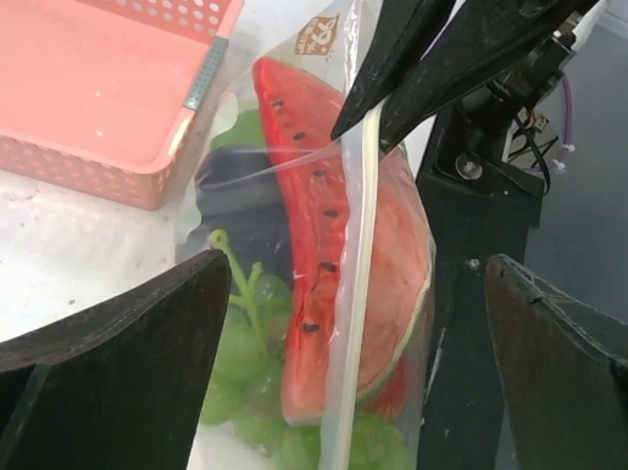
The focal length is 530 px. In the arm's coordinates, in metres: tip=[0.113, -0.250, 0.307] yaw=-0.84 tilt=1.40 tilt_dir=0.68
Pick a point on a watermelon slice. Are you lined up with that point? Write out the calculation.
Watermelon slice: pixel (299, 101)
Going straight down, the gripper lands at: (343, 278)
Error right in the image ~ -0.017 m
Error up in the image ~ 0.073 m
Image right, in the arm's axes = (cos(yaw), sin(yaw)) = (cos(-0.84), sin(-0.84)) = (0.667, -0.745)
Image up, in the arm's axes = (-sin(yaw), cos(yaw)) = (0.745, 0.667)
Move = error right * image right + error up * image up = -0.017 * (0.667, -0.745) + 0.073 * (0.745, 0.667) = (0.043, 0.061) m
Target = tip + move = (0.113, -0.250) + (0.043, 0.061) = (0.156, -0.189) m
Length of the move = sqrt(0.043**2 + 0.061**2) = 0.075 m
Lined up (within 0.02 m)? 0.075 >= 0.02, so no
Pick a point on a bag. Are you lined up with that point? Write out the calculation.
Bag: pixel (271, 211)
Going straight down, the gripper lands at: (343, 278)
Error right in the image ~ -0.022 m
Error up in the image ~ 0.031 m
Image right, in the arm's axes = (cos(yaw), sin(yaw)) = (cos(-0.84), sin(-0.84)) = (0.667, -0.745)
Image up, in the arm's axes = (-sin(yaw), cos(yaw)) = (0.745, 0.667)
Move = error right * image right + error up * image up = -0.022 * (0.667, -0.745) + 0.031 * (0.745, 0.667) = (0.008, 0.037) m
Target = tip + move = (0.113, -0.250) + (0.008, 0.037) = (0.121, -0.213) m
Length of the move = sqrt(0.008**2 + 0.037**2) = 0.038 m
Lined up (within 0.02 m)? 0.038 >= 0.02, so no
